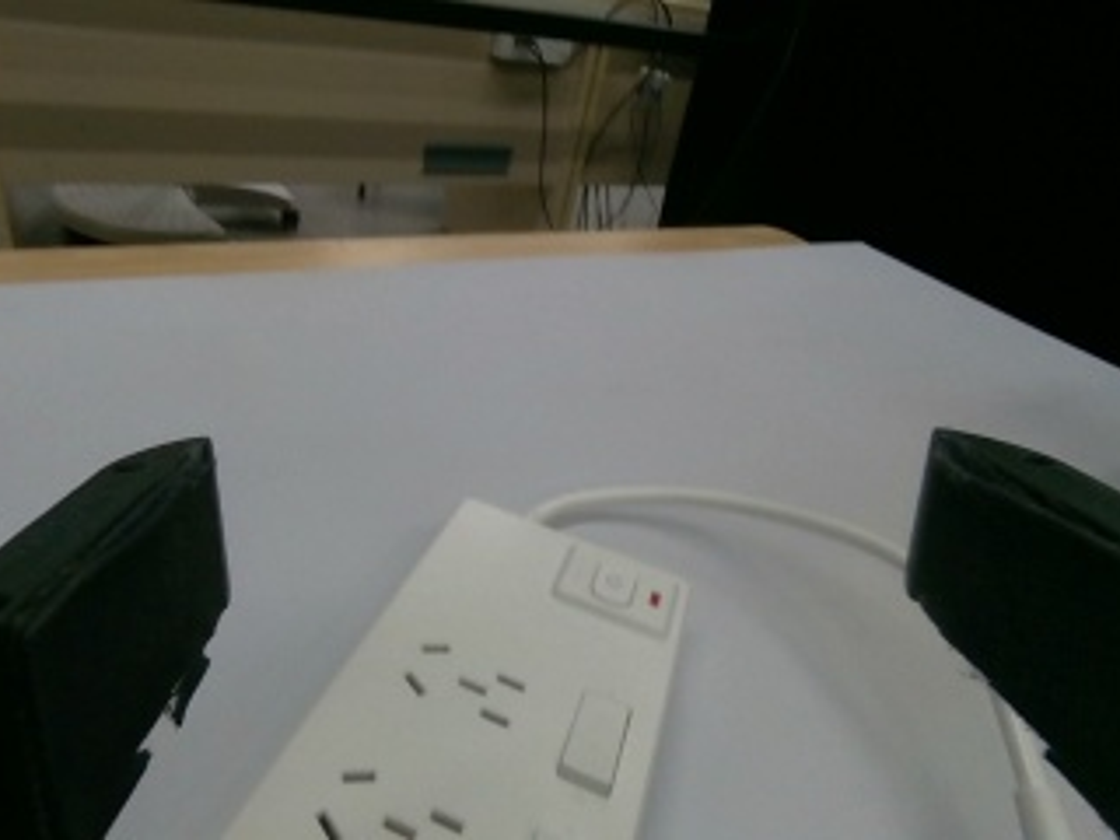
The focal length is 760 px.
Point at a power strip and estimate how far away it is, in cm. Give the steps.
Position in the image: (477, 733)
Opposite edges: (345, 668), (655, 739)
Size in pixels = √((655 - 345)² + (739 - 668)²) = 318 px
Actual size ≈ 8.5 cm
Distance = focal length × actual size / size in pixels = 760 × 8.5 / 318 = 20.3 cm
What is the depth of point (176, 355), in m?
0.362
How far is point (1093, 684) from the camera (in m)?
0.067
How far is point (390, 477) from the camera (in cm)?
31.2
